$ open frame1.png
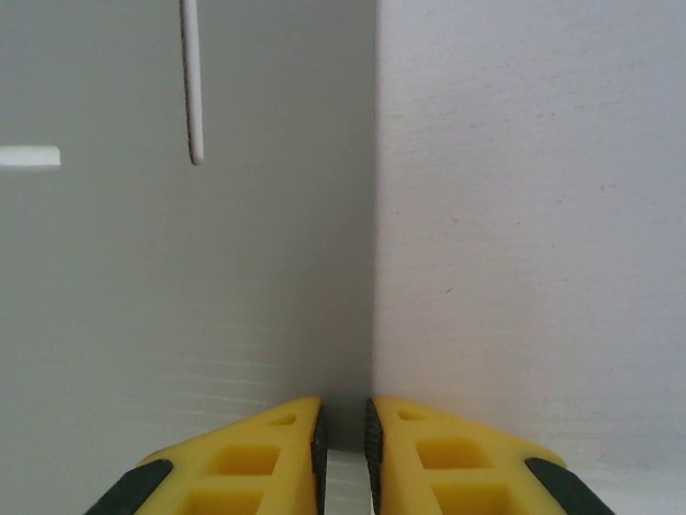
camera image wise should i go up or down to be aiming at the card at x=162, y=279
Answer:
up
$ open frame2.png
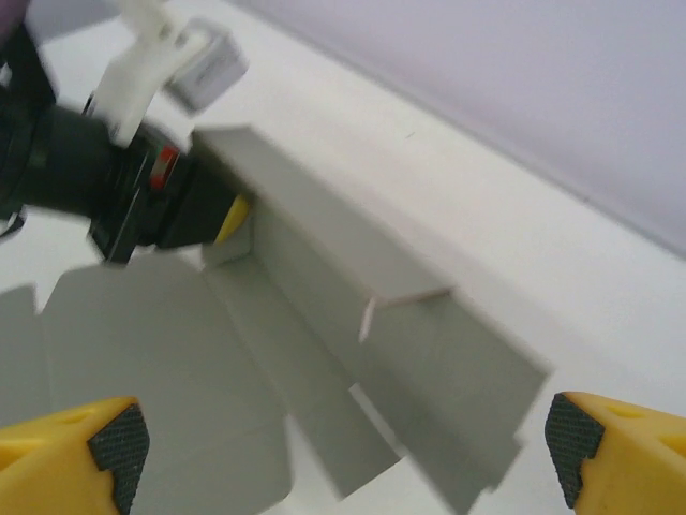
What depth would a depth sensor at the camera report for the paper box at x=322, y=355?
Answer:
12.5 inches
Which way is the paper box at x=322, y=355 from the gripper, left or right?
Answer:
left
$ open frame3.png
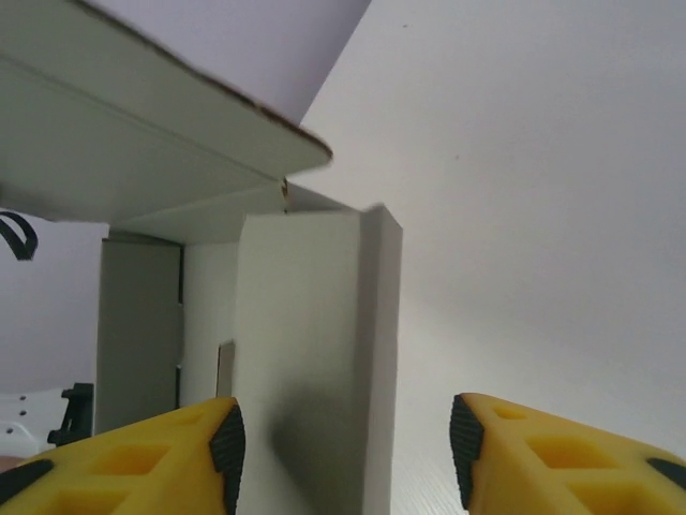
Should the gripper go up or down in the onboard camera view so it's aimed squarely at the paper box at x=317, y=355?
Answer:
up
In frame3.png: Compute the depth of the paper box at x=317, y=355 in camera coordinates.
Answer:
3.8 inches
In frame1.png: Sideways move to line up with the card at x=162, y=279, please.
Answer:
left 1.6 inches
